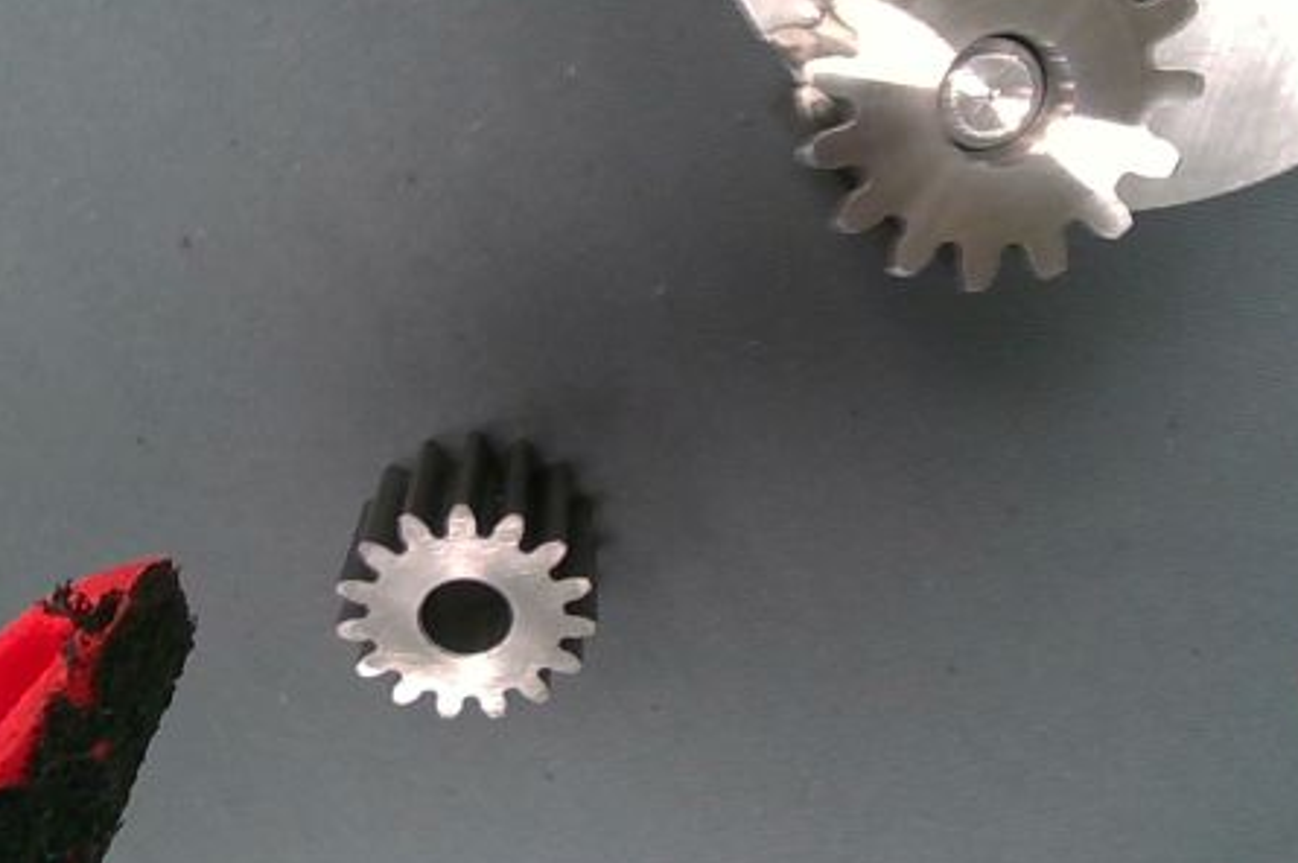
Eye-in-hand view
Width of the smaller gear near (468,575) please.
40 mm.

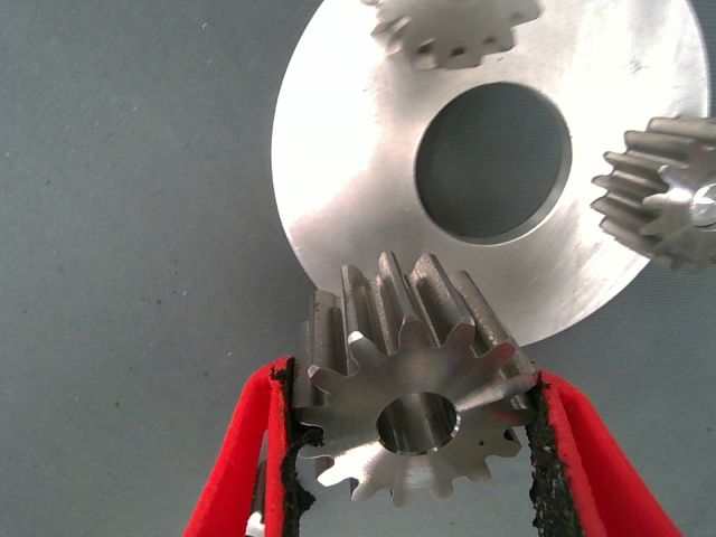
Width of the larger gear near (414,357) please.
44 mm.

